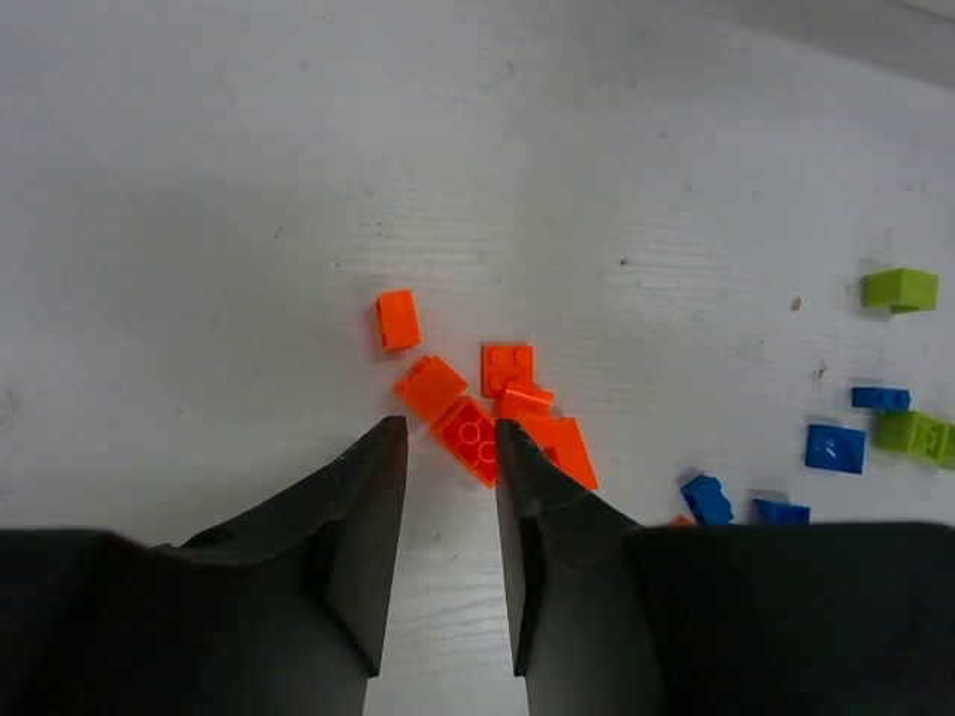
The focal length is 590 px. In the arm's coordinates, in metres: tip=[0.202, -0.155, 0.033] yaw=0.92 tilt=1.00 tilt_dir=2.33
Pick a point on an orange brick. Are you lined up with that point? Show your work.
Orange brick: pixel (429, 388)
Where the gripper would land if it went straight down: (444, 428)
Offset right in the picture ≈ -0.005 m
Offset up in the picture ≈ 0.011 m
Picture right, in the arm's axes = (cos(yaw), sin(yaw)) = (cos(0.92), sin(0.92)) = (0.606, 0.796)
Picture up, in the arm's axes = (-sin(yaw), cos(yaw)) = (-0.796, 0.606)
Move = offset right × picture right + offset up × picture up = -0.005 × (0.606, 0.796) + 0.011 × (-0.796, 0.606) = (-0.012, 0.003) m
New position = tip + move = (0.202, -0.155) + (-0.012, 0.003) = (0.190, -0.152) m
Distance to move = √((-0.012)² + 0.003²) = 0.012 m
Lined up (within 0.02 m)? 0.012 < 0.02, so yes
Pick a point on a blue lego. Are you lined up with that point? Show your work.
Blue lego: pixel (833, 448)
Where the gripper would land if it went straight down: (444, 428)
Offset right in the picture ≈ 0.143 m
Offset up in the picture ≈ -0.009 m
Picture right, in the arm's axes = (cos(yaw), sin(yaw)) = (cos(0.92), sin(0.92)) = (0.606, 0.796)
Picture up, in the arm's axes = (-sin(yaw), cos(yaw)) = (-0.796, 0.606)
Move = offset right × picture right + offset up × picture up = 0.143 × (0.606, 0.796) + (-0.009) × (-0.796, 0.606) = (0.094, 0.108) m
New position = tip + move = (0.202, -0.155) + (0.094, 0.108) = (0.296, -0.047) m
Distance to move = √(0.094² + 0.108²) = 0.143 m
Lined up (within 0.02 m)? 0.143 ≥ 0.02, so no
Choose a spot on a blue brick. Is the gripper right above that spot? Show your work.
Blue brick: pixel (881, 399)
Where the gripper would land if it went straight down: (444, 428)
Offset right in the picture ≈ 0.161 m
Offset up in the picture ≈ 0.008 m
Picture right, in the arm's axes = (cos(yaw), sin(yaw)) = (cos(0.92), sin(0.92)) = (0.606, 0.796)
Picture up, in the arm's axes = (-sin(yaw), cos(yaw)) = (-0.796, 0.606)
Move = offset right × picture right + offset up × picture up = 0.161 × (0.606, 0.796) + 0.008 × (-0.796, 0.606) = (0.091, 0.133) m
New position = tip + move = (0.202, -0.155) + (0.091, 0.133) = (0.293, -0.022) m
Distance to move = √(0.091² + 0.133²) = 0.161 m
Lined up (within 0.02 m)? 0.161 ≥ 0.02, so no
